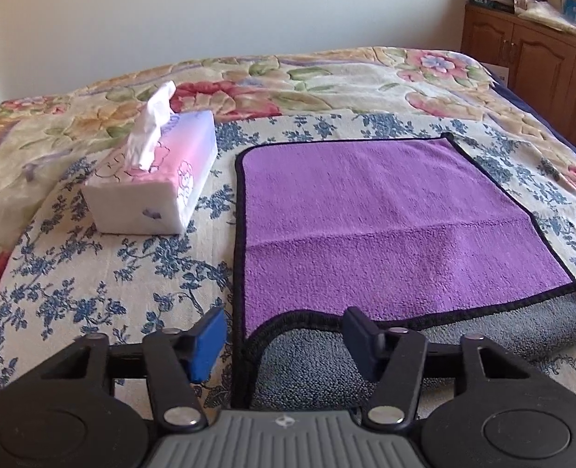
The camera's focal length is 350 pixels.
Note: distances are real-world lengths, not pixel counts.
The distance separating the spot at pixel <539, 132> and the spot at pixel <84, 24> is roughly 171.9 cm.
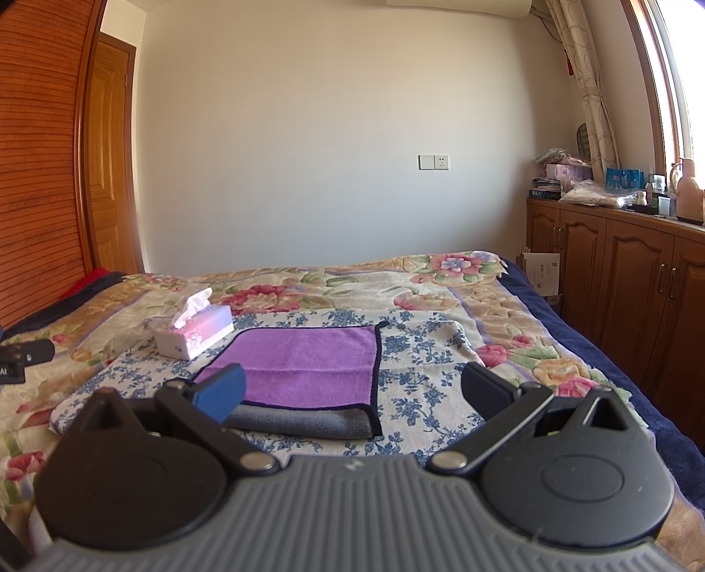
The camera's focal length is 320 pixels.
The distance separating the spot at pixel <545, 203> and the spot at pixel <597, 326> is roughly 72.5 cm.
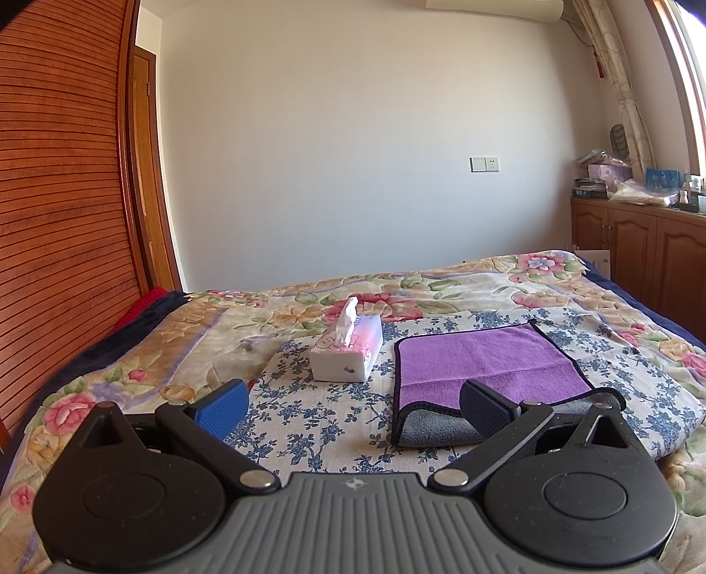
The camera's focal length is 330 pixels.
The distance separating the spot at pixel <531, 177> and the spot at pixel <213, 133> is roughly 188.5 cm.
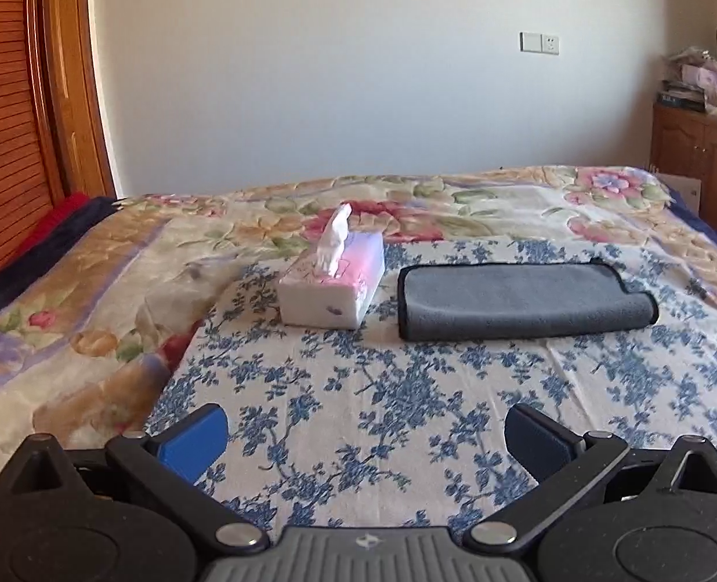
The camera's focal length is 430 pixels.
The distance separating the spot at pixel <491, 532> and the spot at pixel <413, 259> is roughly 56.5 cm.
